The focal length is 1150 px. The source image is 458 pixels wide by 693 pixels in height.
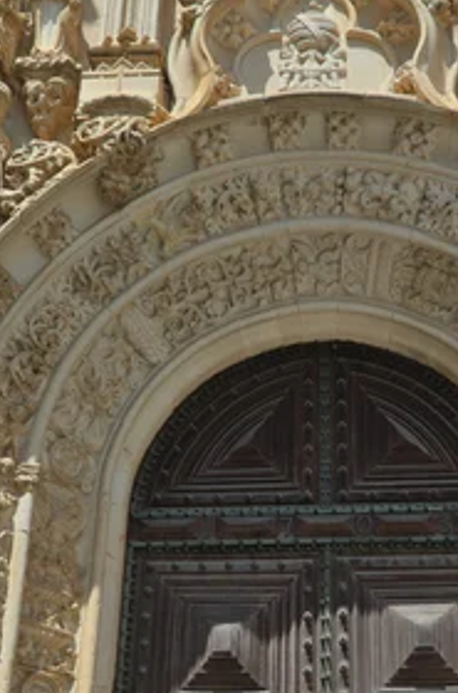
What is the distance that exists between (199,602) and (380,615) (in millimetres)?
1083

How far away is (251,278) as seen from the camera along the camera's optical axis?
747 centimetres

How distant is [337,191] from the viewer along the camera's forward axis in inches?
289

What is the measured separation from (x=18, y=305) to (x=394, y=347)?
2.37 metres

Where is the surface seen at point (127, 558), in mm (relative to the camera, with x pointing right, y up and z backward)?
(-618, -1286, -6954)

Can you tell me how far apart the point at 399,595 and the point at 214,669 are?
3.88 feet

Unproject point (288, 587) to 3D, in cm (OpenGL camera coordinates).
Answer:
(35, -144, -678)

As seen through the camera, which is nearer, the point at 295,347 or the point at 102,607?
the point at 102,607

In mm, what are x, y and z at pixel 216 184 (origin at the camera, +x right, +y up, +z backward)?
(-71, 997, -7335)

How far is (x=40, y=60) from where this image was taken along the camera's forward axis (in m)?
7.45

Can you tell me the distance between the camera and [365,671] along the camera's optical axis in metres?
6.44

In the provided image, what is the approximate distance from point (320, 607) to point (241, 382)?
169 cm

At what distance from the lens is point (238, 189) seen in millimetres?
7370

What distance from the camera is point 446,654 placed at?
6.42 meters

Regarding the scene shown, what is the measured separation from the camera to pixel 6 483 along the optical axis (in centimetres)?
643

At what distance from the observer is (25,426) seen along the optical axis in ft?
21.9

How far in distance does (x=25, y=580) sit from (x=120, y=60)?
3.38 m

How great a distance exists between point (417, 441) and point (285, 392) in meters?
0.94

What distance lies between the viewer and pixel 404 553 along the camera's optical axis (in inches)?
268
